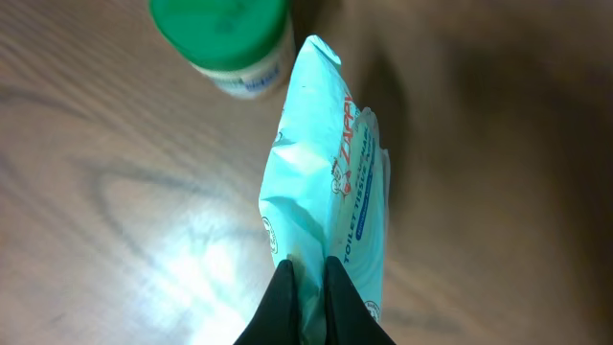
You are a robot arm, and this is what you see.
Where along the depth axis is the point at (283, 84), counting from the camera?
Options: 12.8 in | 8.9 in | 6.2 in
8.9 in
How far away from the viewer does the point at (510, 200) sit?
Options: 21.7 in | 13.7 in | 8.6 in
8.6 in
Work out how far the point at (283, 84) is from the point at (23, 185).
Options: 2.4 in | 1.3 in | 4.5 in | 8.4 in
8.4 in
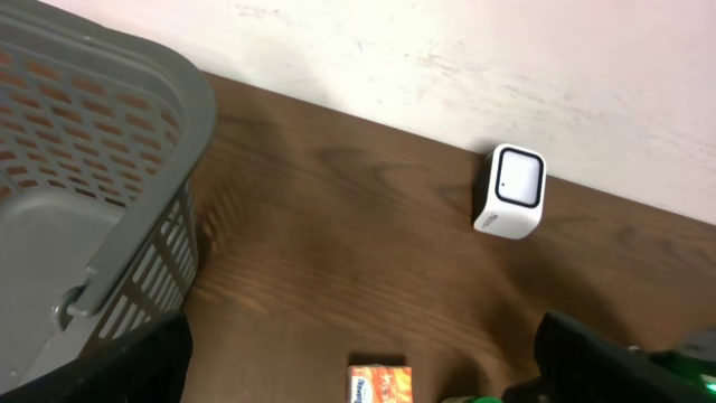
Where along the depth axis is the point at (616, 113), counting from the camera?
Options: 6.9 in | 14.4 in | 20.8 in | 10.0 in
20.8 in
How far away from the viewer does the point at (577, 309) sit?
Options: 188.3 in | 21.2 in | 90.9 in | 43.9 in
21.2 in
Work out how far the point at (179, 359) is from the point at (577, 309).
Options: 35.7 in | 54.8 in | 84.2 in | 23.3 in
23.3 in
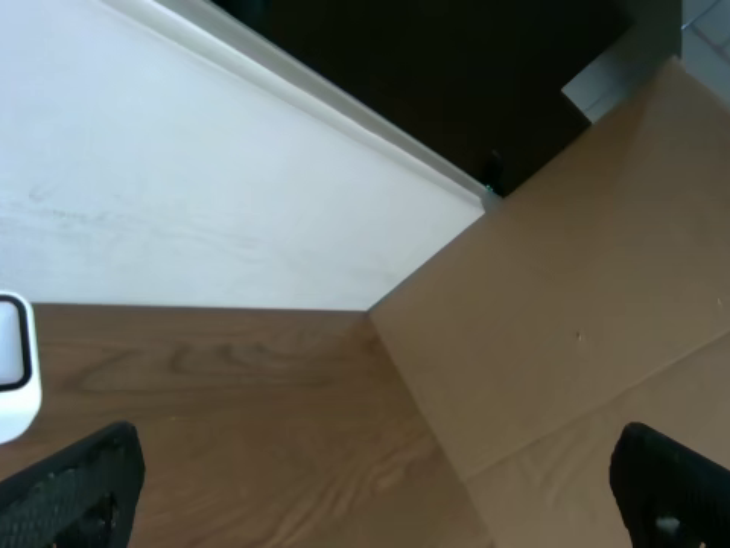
Where along the depth axis is the point at (482, 256), counting from the camera?
Options: 38.9 in | 84.5 in
38.9 in
How far away from the viewer does the point at (277, 423) sit?
Options: 42.8 in | 28.4 in | 18.8 in | 64.6 in
28.4 in
Work out how far the point at (44, 213) is from the point at (277, 423).
Options: 8.9 in | 16.3 in | 54.2 in | 29.7 in
16.3 in
